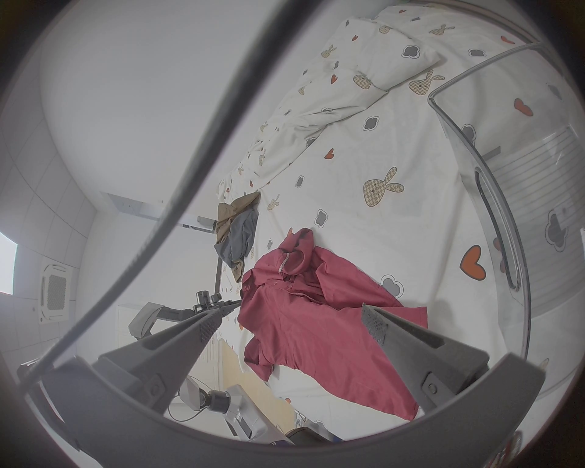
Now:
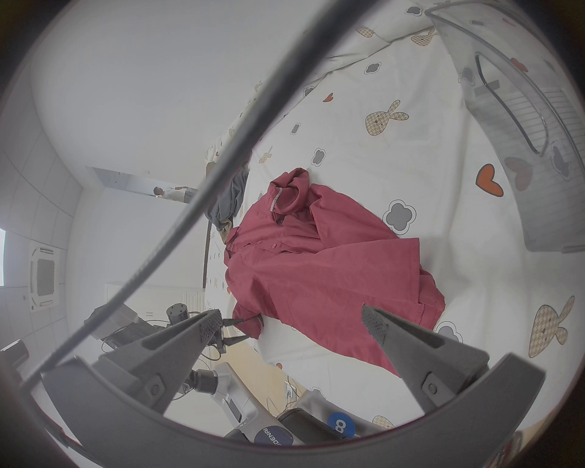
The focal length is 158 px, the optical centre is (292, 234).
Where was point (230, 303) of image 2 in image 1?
[242, 339]
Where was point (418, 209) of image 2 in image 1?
[405, 286]
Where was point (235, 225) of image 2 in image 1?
[246, 266]
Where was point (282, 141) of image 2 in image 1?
[288, 192]
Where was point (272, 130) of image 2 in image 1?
[278, 176]
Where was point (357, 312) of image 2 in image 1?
[351, 366]
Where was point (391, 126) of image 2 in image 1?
[387, 198]
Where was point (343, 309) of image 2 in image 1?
[340, 362]
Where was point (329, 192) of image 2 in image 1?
[332, 256]
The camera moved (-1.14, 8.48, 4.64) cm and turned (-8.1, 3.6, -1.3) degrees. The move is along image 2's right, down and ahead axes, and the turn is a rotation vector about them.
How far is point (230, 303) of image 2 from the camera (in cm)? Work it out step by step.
Same point in image 1: (242, 339)
Lens distortion: too large to triangulate
Depth ~ 60.4 cm
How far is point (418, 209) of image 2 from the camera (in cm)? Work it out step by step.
Same point in image 1: (405, 286)
Lens distortion: too large to triangulate
Depth ~ 17.3 cm
